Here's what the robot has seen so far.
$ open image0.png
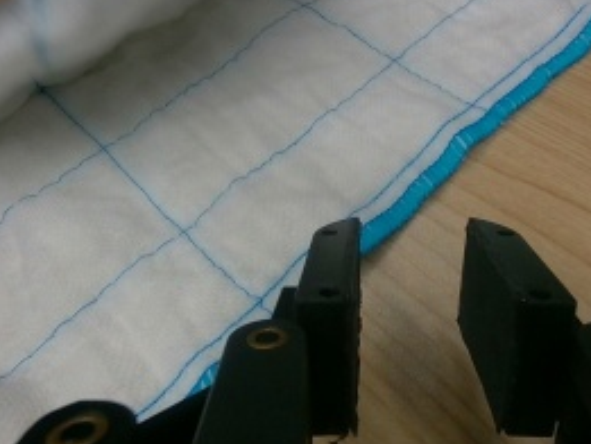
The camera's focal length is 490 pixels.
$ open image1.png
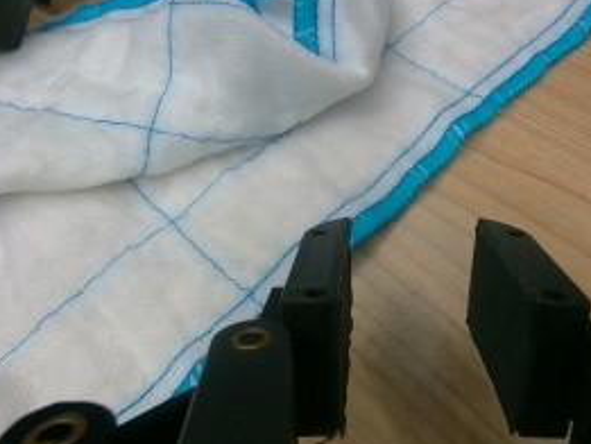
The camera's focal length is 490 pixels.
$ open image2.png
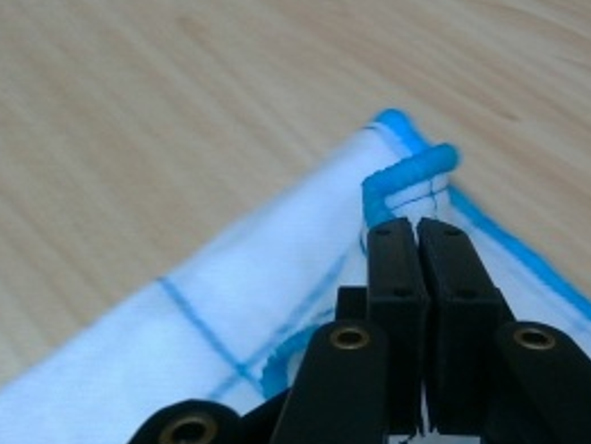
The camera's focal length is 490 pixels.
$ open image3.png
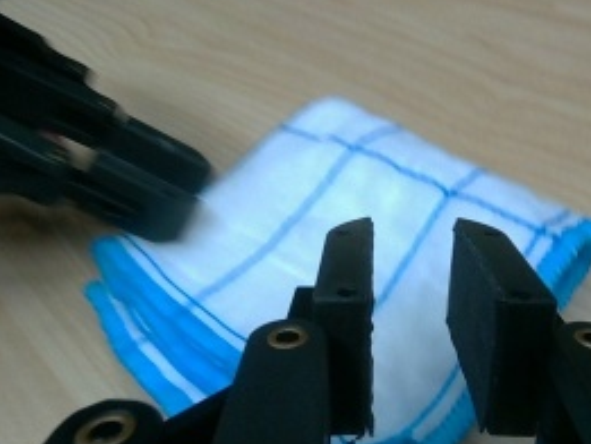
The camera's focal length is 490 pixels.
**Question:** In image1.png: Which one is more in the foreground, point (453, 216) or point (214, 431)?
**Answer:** Point (214, 431)

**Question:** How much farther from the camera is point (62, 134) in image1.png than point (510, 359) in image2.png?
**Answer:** 8.8 centimetres

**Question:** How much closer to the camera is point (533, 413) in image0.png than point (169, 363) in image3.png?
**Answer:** 9.9 centimetres

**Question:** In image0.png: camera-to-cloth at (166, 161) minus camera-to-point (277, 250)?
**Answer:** 2.6 centimetres

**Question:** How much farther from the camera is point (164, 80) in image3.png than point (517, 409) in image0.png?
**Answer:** 24.7 centimetres

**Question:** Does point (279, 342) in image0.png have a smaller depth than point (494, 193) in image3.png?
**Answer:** Yes

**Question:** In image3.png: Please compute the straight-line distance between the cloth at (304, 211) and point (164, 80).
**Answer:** 17.5 centimetres

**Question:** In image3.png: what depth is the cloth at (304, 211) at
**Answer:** 18.8 centimetres

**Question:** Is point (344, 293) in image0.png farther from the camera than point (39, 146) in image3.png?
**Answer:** No

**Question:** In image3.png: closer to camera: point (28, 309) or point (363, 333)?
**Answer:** Point (363, 333)

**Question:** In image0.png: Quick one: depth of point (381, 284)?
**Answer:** 13.0 centimetres

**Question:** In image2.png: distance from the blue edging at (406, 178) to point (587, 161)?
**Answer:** 7.3 centimetres

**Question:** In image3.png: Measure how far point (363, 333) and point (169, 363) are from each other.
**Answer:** 11.2 centimetres

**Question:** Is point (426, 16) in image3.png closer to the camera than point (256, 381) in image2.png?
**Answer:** No

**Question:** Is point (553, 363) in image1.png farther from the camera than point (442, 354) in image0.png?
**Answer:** No

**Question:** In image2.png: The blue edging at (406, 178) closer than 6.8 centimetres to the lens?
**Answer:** No

